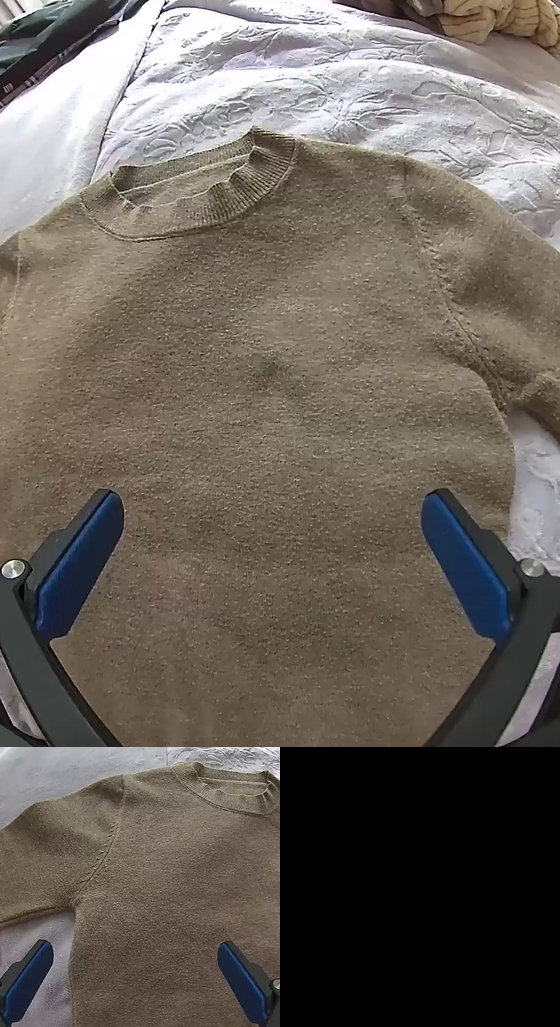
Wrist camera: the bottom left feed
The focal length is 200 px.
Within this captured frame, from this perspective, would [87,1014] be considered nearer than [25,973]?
No

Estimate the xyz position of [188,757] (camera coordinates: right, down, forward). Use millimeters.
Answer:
(73, -187, 238)

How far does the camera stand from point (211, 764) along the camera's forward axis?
0.769 feet

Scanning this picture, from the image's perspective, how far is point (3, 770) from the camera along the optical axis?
0.245 metres

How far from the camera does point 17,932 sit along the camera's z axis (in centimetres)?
18.2

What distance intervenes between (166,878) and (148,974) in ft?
0.302

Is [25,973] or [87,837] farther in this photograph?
[87,837]

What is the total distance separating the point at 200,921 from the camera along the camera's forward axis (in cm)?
18.0

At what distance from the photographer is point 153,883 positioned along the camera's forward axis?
190mm

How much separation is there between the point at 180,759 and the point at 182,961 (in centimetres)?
26.3

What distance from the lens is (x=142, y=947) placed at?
17.5cm

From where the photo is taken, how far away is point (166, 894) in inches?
7.35

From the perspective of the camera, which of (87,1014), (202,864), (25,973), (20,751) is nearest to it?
(25,973)

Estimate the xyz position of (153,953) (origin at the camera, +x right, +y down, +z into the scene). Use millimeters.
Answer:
(13, 61, 173)

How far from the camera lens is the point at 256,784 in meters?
0.215

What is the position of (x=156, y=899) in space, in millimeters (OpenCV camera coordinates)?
(16, 12, 186)

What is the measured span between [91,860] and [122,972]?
0.114 metres

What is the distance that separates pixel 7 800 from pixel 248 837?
34.0cm

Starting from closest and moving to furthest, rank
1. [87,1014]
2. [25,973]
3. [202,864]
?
[25,973], [87,1014], [202,864]

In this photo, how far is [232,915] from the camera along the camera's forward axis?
0.593 feet

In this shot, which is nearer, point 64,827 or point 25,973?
point 25,973

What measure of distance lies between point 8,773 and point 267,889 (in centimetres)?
42.2

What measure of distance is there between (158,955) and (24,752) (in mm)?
391
